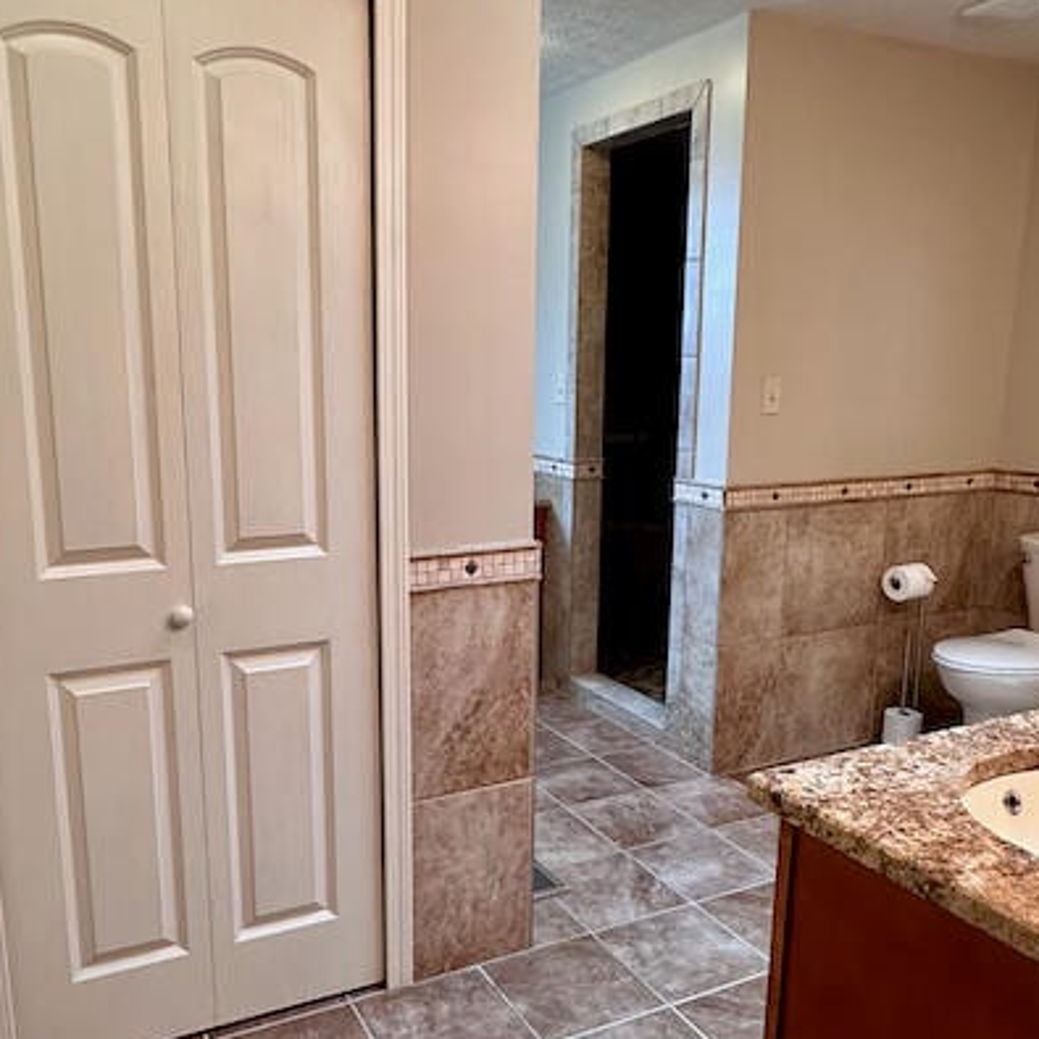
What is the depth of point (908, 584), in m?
3.238
